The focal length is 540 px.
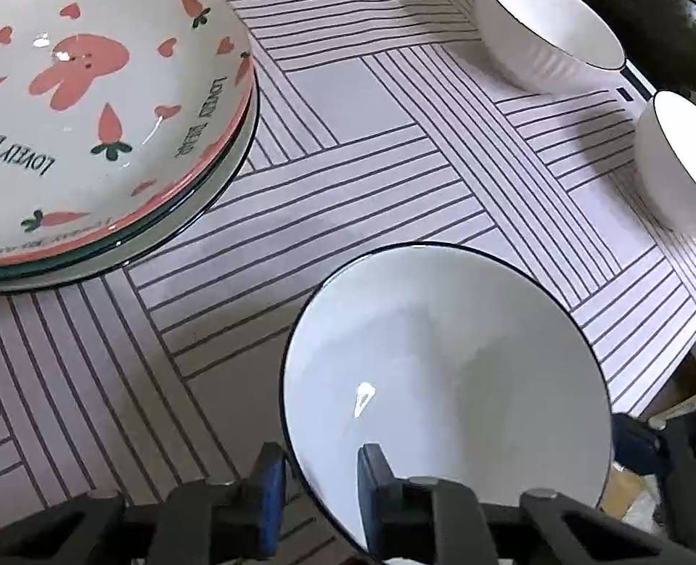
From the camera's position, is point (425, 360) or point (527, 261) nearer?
point (425, 360)

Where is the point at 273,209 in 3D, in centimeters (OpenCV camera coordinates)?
(-3.4, -3.3, 24.7)

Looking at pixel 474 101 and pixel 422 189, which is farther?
pixel 474 101

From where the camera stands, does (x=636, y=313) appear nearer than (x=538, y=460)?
No

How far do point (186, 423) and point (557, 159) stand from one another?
27.7cm

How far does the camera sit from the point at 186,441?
19.1cm

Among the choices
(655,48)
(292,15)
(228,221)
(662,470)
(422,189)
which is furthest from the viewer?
(655,48)

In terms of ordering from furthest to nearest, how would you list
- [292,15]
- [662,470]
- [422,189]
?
[292,15]
[422,189]
[662,470]

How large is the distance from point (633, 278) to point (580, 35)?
19.6 centimetres

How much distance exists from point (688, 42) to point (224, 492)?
591 millimetres

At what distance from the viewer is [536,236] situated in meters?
0.29

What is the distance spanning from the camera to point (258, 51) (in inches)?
11.53

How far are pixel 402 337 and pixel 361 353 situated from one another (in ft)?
0.06

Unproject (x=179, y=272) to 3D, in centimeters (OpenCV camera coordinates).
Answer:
(-6.9, -0.5, 21.8)

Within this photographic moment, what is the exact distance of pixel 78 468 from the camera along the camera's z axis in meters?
0.17

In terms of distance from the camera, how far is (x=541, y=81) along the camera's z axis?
1.080ft

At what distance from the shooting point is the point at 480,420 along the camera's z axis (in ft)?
0.65

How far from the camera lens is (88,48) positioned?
23.0cm

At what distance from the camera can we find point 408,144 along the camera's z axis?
11.54 inches

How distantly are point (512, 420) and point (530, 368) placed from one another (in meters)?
0.02

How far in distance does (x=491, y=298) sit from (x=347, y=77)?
177mm

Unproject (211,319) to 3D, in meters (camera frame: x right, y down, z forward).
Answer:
(-0.055, 0.014, 0.215)

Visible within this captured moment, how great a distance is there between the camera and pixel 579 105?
378mm
